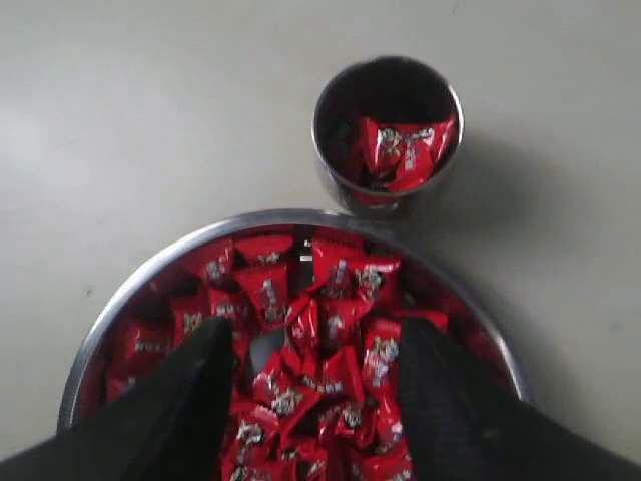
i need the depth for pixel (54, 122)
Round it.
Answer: 13 inches.
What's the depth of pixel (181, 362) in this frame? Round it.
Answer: 4 inches.
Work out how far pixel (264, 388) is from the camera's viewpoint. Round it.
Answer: 10 inches.
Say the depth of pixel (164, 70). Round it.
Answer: 13 inches.
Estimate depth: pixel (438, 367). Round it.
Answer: 4 inches.
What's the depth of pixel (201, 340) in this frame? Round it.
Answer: 4 inches.
